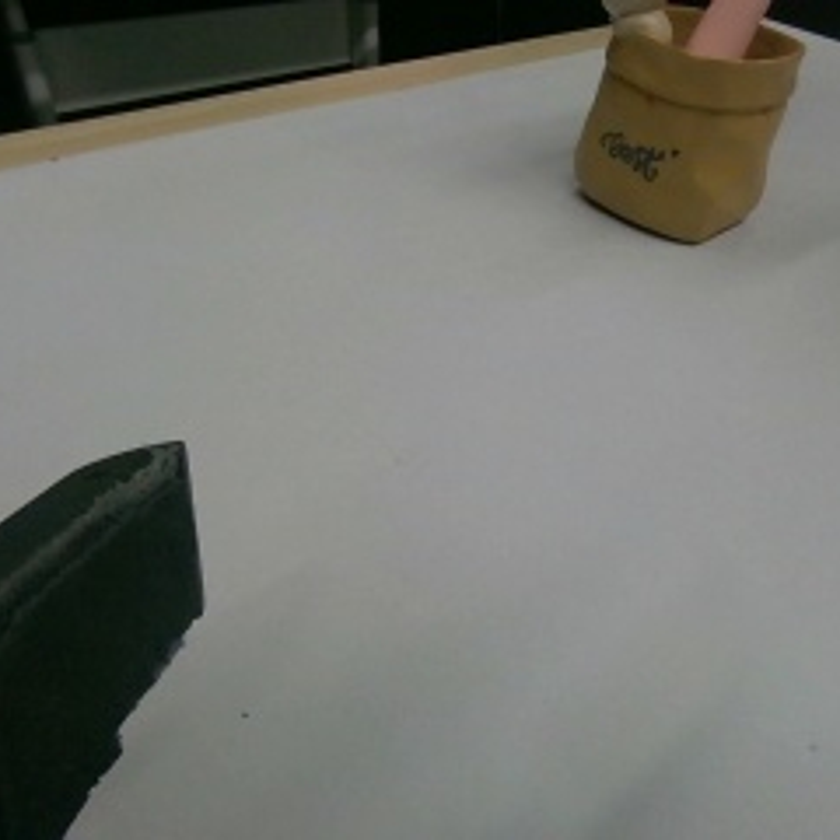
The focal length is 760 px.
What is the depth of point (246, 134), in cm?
38.5
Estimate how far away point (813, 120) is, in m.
0.48
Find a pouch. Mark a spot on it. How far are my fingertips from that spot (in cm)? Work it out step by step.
Where the fingertips would meet: pixel (565, 470), depth ≈ 11.4 cm
Pouch: pixel (687, 148), depth ≈ 30.6 cm
Ahead = object depth − fingertip depth = 30.6 − 11.4 = 19.2 cm
Right of the fingertips ≈ 6.6 cm
Down from the fingertips ≈ -11.7 cm
Distance = √(ahead² + right² + down²) = √(19.2² + 6.6² + (-11.7)²) = 23.4 cm
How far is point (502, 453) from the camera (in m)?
0.23
